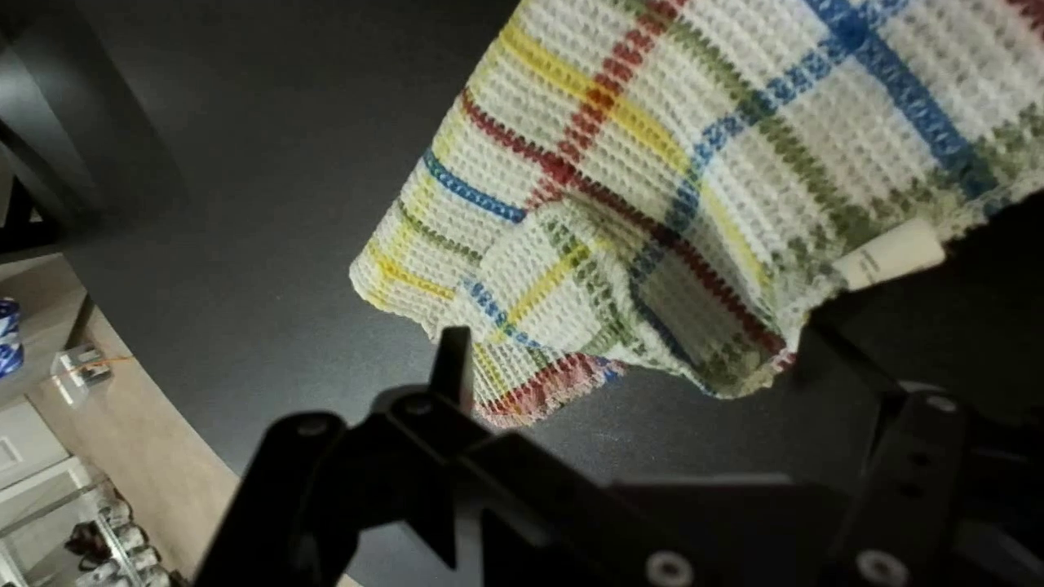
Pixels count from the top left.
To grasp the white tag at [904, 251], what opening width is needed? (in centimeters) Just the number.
1.1
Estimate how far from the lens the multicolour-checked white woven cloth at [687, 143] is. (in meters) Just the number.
0.188
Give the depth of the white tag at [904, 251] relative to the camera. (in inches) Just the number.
5.7
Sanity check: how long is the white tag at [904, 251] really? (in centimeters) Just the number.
2.3
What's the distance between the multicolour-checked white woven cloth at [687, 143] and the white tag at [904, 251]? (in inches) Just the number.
2.7
